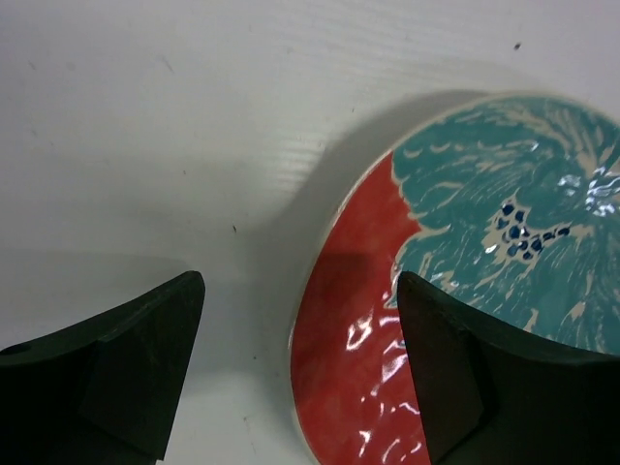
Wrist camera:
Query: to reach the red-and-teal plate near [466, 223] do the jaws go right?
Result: yes
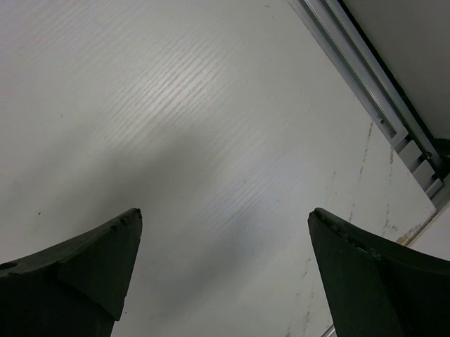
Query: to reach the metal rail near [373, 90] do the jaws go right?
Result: yes
